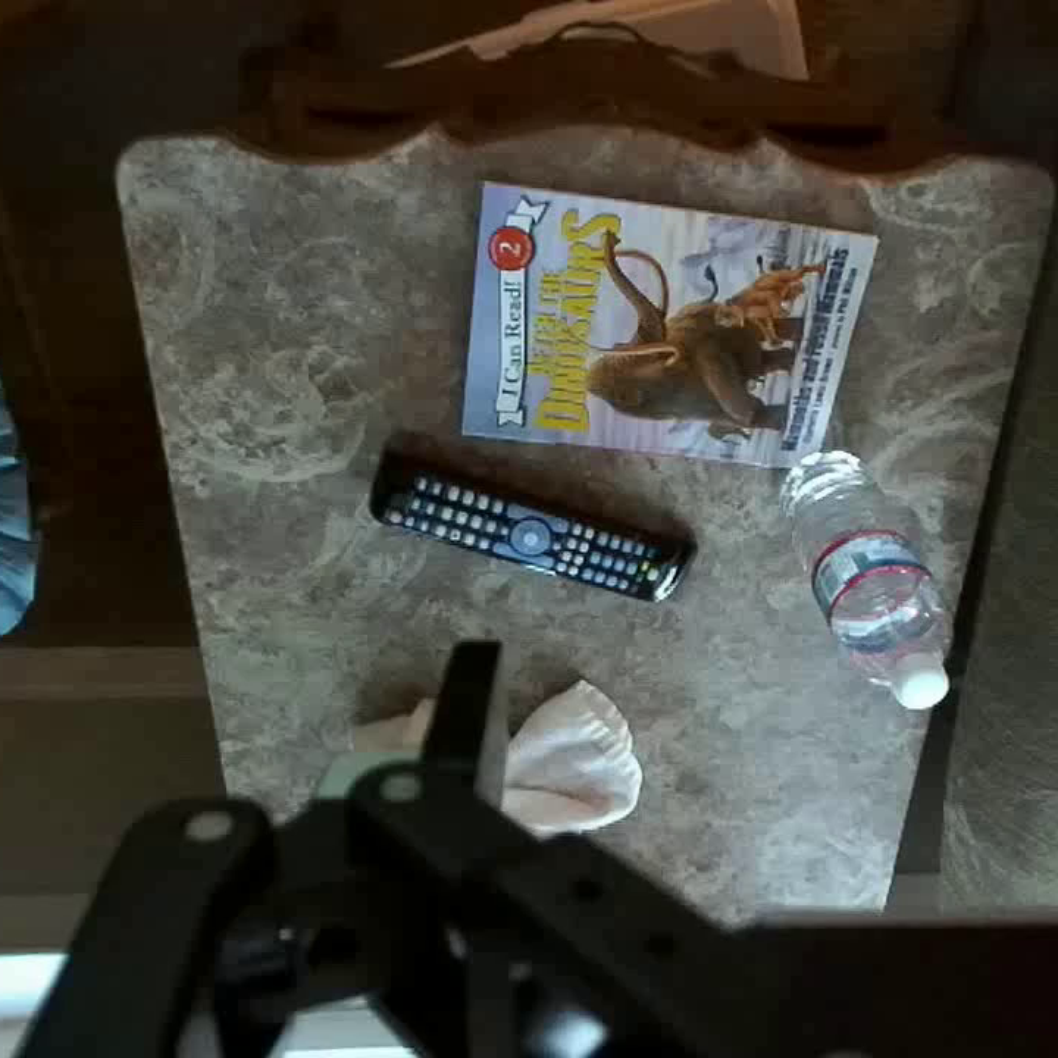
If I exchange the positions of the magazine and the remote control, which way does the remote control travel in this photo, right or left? Right
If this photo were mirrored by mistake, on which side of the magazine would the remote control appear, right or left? Right
